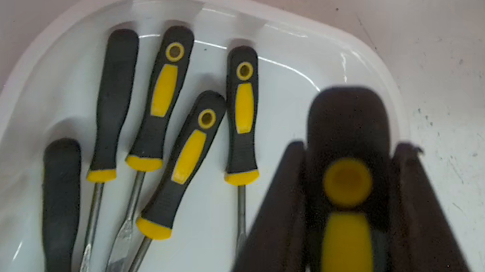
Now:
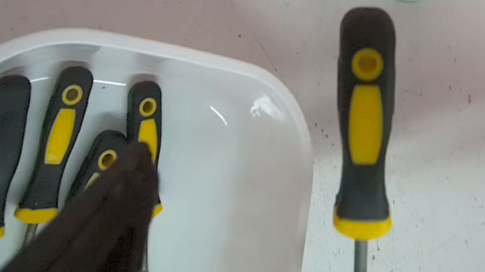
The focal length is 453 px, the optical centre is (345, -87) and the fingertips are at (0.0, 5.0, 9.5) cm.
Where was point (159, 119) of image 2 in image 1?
[255, 85]
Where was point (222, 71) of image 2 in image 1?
[316, 38]
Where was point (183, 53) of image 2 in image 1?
[277, 15]
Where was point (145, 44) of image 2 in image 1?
[239, 2]
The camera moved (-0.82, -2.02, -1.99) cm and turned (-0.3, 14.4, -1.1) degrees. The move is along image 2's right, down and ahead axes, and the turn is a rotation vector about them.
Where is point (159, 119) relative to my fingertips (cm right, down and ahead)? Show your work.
In image 1: (255, 85)
Lens distortion: small
Without the rotation = (255, 85) rotated by (0.3, -14.4, 1.1) degrees = (124, 94)
Disparity in x = 124 - 159 = -35 px
Pixels from centre = 124 - 345 = -221 px
Depth = (focal length · move right - pixels from centre · move ahead) / disparity = (453 · (-0.82) - (-221) · (-1.99)) / (-35) = (-371.46 - 439.79) / (-35) = -811.25 / (-35) = 23.2 cm
Right of the camera ≈ -9.5 cm
Down from the camera ≈ 9.9 cm
From the fingertips = (right, down, depth) - fingertips = (-9.5, 9.9, 23.2) - (0.0, 5.0, 9.5) = (-9.5, 4.9, 13.7) cm
Between the fingers? no
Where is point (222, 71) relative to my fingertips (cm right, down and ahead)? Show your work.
In image 1: (316, 38)
Lens distortion: small
Without the rotation = (316, 38) rotated by (0.3, -14.4, 1.1) degrees = (195, 40)
Disparity in y = 40 - 71 = -31 px
Pixels from centre = 40 - (-87) = 127 px
Depth = (focal length · move down - pixels from centre · move ahead) / disparity = (453 · (-2.02) - 127 · (-1.99)) / (-31) = (-915.06 - (-252.73)) / (-31) = -662.33 / (-31) = 21.4 cm
Right of the camera ≈ -5.8 cm
Down from the camera ≈ 7.0 cm
From the fingertips = (right, down, depth) - fingertips = (-5.8, 7.0, 21.4) - (0.0, 5.0, 9.5) = (-5.8, 2.0, 11.9) cm
Between the fingers? no
